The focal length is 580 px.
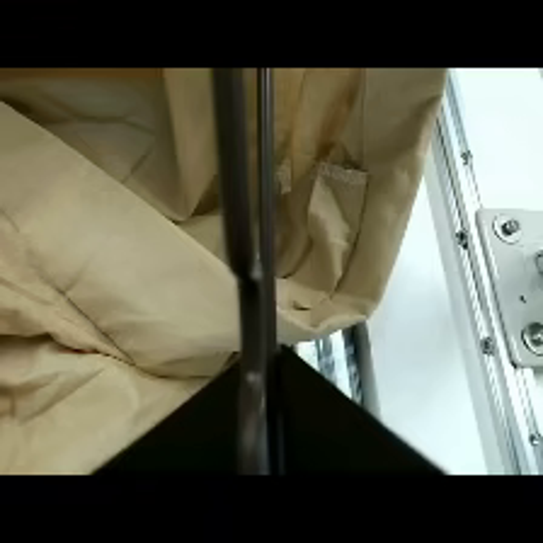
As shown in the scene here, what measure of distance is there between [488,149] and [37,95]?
0.297 m

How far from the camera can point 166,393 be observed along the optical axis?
10.05 inches

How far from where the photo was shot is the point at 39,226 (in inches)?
9.59

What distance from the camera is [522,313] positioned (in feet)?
1.118

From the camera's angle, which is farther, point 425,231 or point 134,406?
point 425,231

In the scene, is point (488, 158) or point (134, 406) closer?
point (134, 406)

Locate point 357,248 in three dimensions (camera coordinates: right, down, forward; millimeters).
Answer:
(52, -16, 287)

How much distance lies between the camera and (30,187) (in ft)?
0.805

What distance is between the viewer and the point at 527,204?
39.4 cm

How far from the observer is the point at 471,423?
330mm

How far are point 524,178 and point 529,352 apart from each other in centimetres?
13.7

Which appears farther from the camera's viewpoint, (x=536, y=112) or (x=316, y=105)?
(x=536, y=112)

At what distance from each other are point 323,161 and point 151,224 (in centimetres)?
10.7

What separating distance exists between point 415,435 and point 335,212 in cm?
13.0

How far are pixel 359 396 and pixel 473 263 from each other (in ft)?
0.373

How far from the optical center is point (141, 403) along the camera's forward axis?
0.797 feet

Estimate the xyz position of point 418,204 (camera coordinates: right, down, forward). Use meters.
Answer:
(0.107, -0.049, 0.377)

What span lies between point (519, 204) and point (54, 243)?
0.303 metres

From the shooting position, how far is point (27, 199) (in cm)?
24.5

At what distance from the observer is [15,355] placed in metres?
0.236

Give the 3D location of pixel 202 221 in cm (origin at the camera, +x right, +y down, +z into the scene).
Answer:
(-2.6, -3.1, 30.2)
